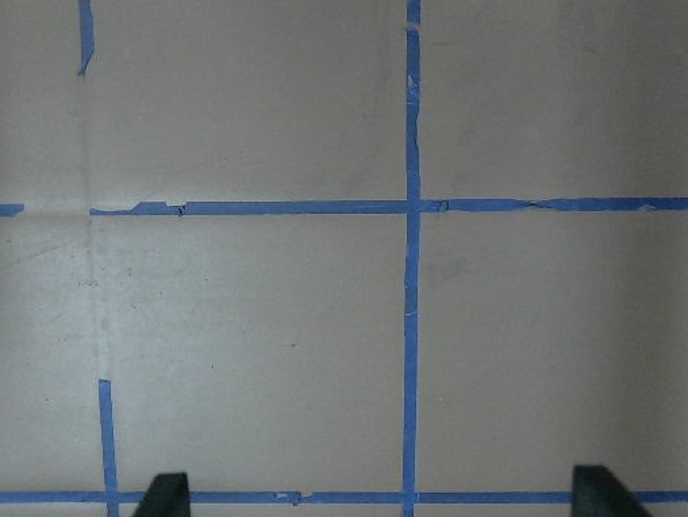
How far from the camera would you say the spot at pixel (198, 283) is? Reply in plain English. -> Depth: 48.6 cm.
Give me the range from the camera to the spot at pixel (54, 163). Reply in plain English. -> About 47.1 cm.
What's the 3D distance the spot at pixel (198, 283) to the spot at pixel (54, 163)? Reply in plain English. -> Roughly 14.1 cm in a straight line.
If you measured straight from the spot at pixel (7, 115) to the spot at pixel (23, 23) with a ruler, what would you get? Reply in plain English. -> ~6.8 cm
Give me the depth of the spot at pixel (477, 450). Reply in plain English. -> Looks like 51.0 cm.
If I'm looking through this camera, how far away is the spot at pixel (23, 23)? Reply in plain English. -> The spot at pixel (23, 23) sits about 45.5 cm away.
